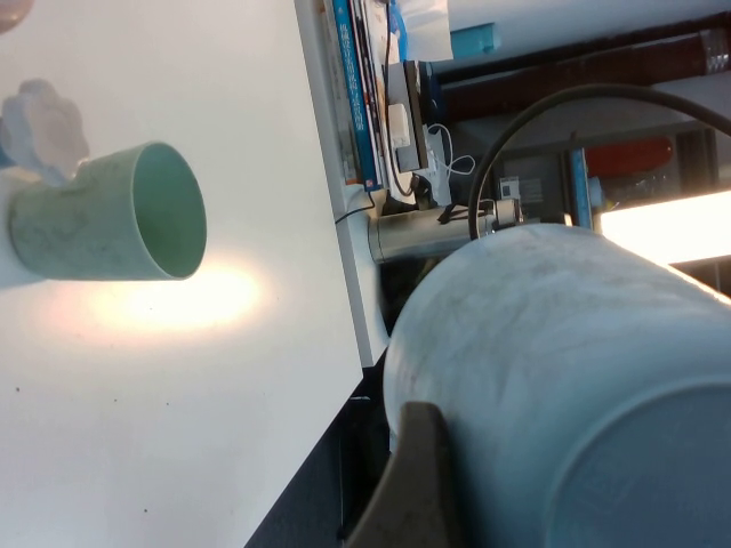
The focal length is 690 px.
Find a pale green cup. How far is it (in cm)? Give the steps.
Position in the image: (128, 219)
Edge pixels: (108, 156), (108, 279)
Size in the image = 279 - 156 = 123 px
True size ~ 6.6 cm
Depth = focal length * true size / size in the image = 690 * 6.6 / 123 = 37.0 cm
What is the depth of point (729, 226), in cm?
132.9
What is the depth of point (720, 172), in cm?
246.2
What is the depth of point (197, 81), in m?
0.64
